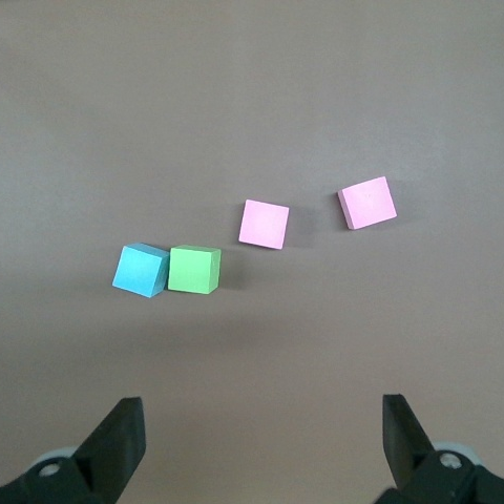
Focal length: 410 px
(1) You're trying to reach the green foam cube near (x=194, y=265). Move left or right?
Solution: left
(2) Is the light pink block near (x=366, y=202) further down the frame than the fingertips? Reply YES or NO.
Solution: NO
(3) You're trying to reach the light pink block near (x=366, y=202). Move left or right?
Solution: right
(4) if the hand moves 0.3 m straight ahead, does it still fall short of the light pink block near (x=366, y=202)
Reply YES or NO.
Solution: YES
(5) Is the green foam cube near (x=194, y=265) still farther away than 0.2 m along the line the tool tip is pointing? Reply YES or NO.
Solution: YES
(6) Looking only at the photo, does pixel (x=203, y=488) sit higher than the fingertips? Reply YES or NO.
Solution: NO
